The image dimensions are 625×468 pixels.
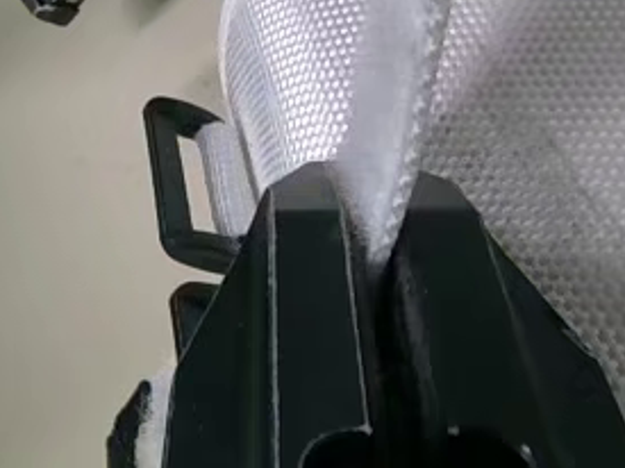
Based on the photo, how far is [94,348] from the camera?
0.187 m

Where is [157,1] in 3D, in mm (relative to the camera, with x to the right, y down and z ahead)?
(-38, -56, 209)

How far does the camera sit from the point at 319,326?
6.6 cm

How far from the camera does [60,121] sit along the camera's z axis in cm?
21.2

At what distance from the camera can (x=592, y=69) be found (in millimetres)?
111

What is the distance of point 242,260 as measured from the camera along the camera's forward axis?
7.3cm

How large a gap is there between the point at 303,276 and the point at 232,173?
2.92 inches

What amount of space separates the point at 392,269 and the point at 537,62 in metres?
0.050

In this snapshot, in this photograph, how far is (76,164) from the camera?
8.08 inches

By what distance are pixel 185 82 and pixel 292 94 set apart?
8.5cm

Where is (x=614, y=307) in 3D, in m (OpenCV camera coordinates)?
(0.032, 0.008, 0.097)

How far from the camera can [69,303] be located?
0.194m

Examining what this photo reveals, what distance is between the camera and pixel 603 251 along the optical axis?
0.332 ft

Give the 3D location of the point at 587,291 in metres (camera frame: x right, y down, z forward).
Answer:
(0.030, 0.006, 0.099)

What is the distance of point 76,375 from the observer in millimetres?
187

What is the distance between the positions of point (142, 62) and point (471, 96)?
112 millimetres

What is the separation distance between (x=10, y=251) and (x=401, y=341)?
0.516ft
